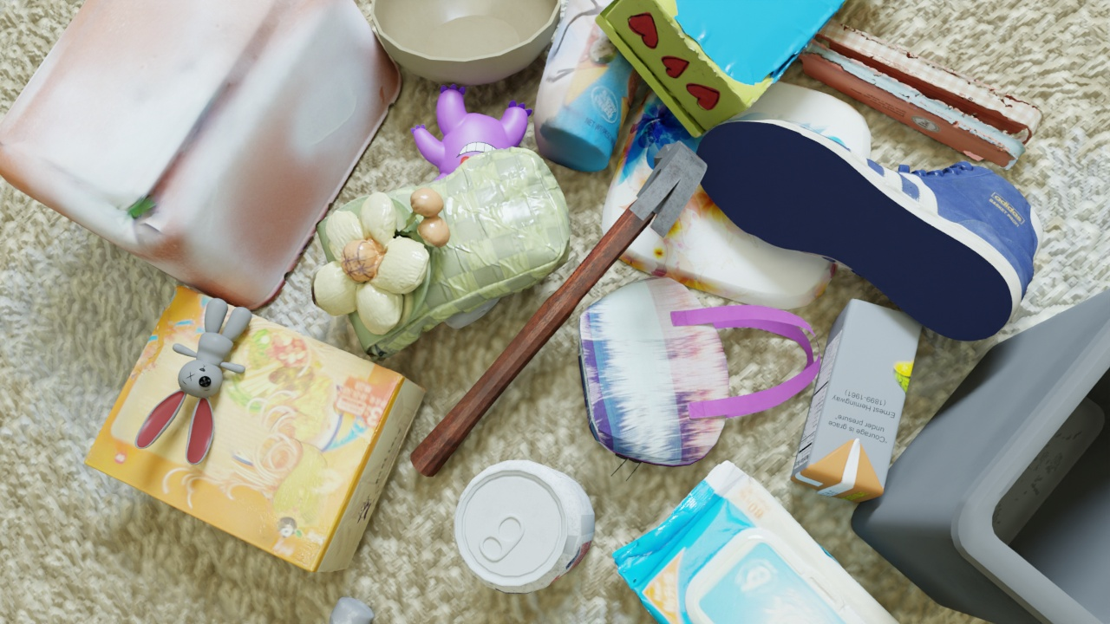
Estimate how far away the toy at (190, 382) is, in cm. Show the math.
Endpoints: (249, 310), (188, 462)
True size ≈ 11.2 cm
Size in the image = sqrt((249 - 188)^2 + (462 - 310)^2) = 164 px
Focal length ≈ 800 px
Depth = focal length * true size / size in the image = 800 * 11.2 / 164 = 54.6 cm
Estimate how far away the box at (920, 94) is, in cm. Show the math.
Endpoints: (807, 47), (1027, 143)
True size ≈ 18.3 cm
Size in the image = sqrt((1027 - 807)^2 + (143 - 47)^2) = 240 px
Depth = focal length * true size / size in the image = 800 * 18.3 / 240 = 61.0 cm
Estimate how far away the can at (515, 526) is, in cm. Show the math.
Endpoints: (454, 526), (594, 526)
True size ≈ 9.2 cm
Size in the image = 594 - 454 = 140 px
Depth = focal length * true size / size in the image = 800 * 9.2 / 140 = 52.6 cm
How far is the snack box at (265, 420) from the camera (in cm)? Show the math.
Endpoints: (132, 370), (384, 487)
True size ≈ 20.6 cm
Size in the image = sqrt((384 - 132)^2 + (487 - 370)^2) = 278 px
Depth = focal length * true size / size in the image = 800 * 20.6 / 278 = 59.3 cm
